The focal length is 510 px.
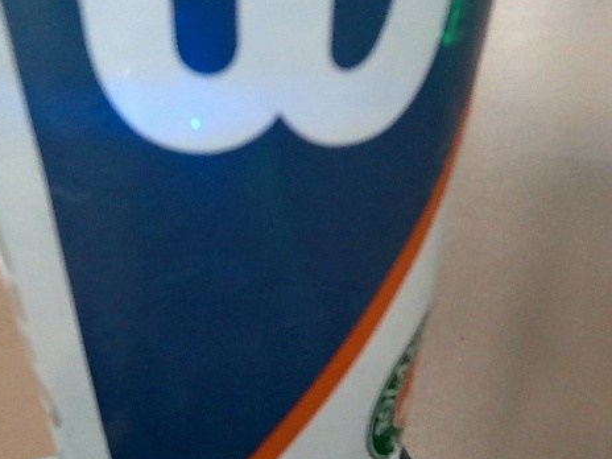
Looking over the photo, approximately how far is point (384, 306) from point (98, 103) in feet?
0.138

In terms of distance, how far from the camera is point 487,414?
0.249 meters

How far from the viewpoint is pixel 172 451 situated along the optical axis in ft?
0.221

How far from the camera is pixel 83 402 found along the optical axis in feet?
0.217

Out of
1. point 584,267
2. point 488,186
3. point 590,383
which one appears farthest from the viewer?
point 488,186

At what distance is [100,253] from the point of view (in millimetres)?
56

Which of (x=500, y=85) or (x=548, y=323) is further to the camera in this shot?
(x=500, y=85)

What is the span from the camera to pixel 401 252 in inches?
2.58

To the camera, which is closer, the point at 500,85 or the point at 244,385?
the point at 244,385

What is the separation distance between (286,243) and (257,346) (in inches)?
0.55

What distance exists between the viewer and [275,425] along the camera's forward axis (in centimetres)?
6.8

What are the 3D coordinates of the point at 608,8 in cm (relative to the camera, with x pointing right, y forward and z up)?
(39.7, 70.4, 29.0)

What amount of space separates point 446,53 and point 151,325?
4.6 cm

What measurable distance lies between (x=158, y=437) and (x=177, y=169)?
3.7cm

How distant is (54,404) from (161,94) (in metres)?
0.048

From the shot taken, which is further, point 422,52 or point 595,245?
point 595,245

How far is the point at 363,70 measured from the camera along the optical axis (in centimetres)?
5.4

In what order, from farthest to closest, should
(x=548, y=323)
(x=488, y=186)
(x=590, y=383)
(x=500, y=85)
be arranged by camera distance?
1. (x=500, y=85)
2. (x=488, y=186)
3. (x=548, y=323)
4. (x=590, y=383)

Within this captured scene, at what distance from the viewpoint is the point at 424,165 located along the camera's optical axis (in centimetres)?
6.2

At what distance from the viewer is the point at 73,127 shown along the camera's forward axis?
5.0 centimetres

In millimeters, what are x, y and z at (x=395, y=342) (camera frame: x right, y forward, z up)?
(12, 72, -16)

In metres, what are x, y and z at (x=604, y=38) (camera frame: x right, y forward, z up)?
(0.347, 0.621, 0.221)
